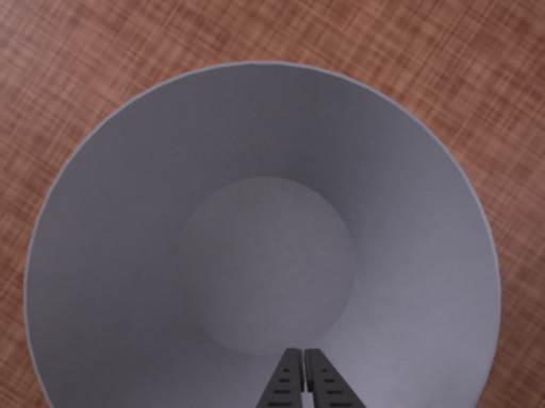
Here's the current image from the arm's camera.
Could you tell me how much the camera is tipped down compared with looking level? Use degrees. 89 deg
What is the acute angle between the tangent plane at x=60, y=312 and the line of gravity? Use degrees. 29 deg
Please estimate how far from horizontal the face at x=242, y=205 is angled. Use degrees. 0 deg
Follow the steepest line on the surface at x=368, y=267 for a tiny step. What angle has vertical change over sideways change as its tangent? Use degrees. 58 deg
